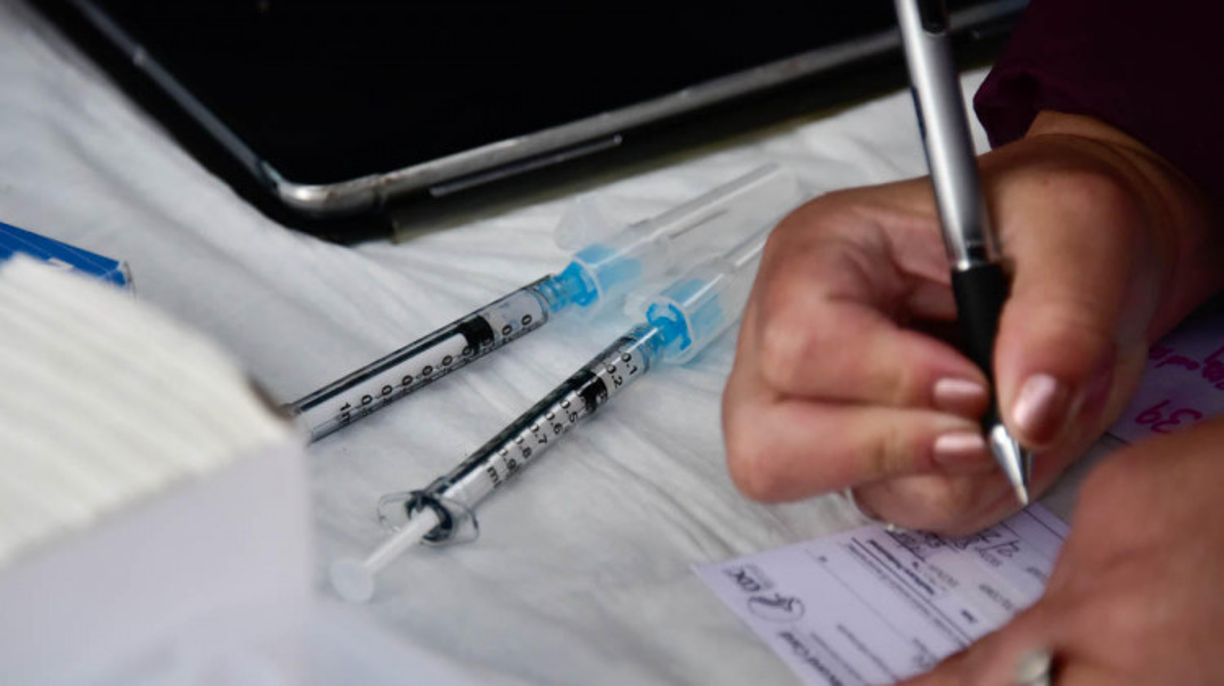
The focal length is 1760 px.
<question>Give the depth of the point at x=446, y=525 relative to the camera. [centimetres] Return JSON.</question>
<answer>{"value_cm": 33.0}</answer>
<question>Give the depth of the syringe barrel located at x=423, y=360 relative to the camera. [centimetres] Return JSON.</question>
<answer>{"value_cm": 37.7}</answer>
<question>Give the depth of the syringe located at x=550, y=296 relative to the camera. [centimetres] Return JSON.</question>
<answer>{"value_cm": 40.0}</answer>
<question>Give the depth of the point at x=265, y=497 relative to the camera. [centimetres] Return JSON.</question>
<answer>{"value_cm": 24.0}</answer>
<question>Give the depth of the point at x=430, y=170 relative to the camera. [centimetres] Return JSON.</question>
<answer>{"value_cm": 45.0}</answer>
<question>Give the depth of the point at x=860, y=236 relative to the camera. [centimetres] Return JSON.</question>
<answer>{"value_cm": 32.5}</answer>
